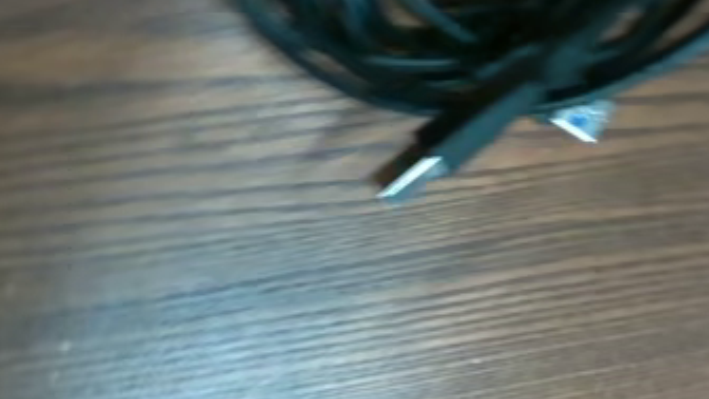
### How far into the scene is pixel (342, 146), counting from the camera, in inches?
7.5 in

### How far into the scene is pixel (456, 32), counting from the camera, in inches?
7.3 in

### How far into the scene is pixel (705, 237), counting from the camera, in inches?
9.2 in

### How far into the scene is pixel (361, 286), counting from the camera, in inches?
8.1 in

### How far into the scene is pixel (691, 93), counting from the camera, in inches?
8.4 in

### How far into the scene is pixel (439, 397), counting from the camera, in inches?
9.0 in

